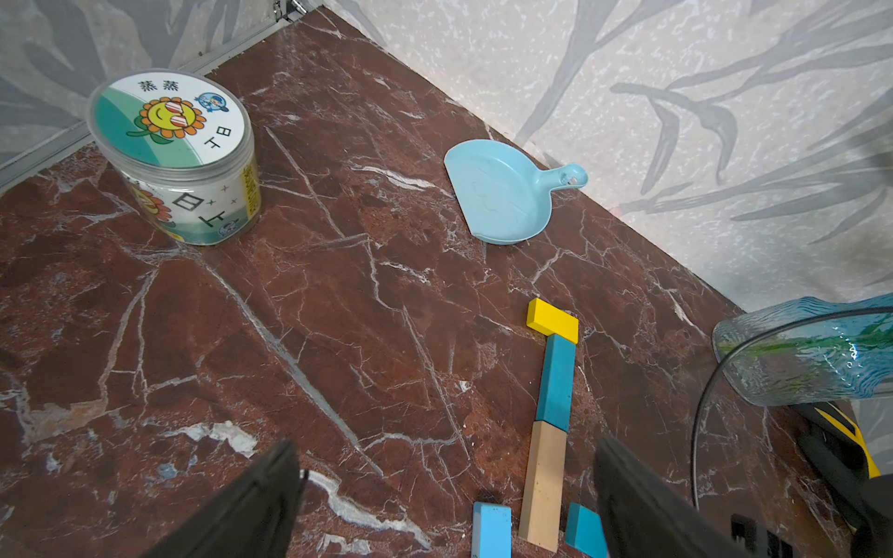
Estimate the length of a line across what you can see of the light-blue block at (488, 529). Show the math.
Real span ≈ 3.1 cm
Edge pixels: (472, 529), (510, 531)
Span in pixels = √((510 - 472)² + (531 - 529)²) = 38 px
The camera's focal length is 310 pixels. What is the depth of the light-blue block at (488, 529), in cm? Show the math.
Distance from the camera = focal length × real span / span in pixels = 310 × 3.1 / 38 = 25.3 cm
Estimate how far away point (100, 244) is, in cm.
23.0
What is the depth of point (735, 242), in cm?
51.1
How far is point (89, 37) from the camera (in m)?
0.281
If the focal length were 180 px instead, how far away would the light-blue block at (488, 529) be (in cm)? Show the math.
Distance from the camera = focal length × real span / span in pixels = 180 × 3.1 / 38 = 14.7 cm
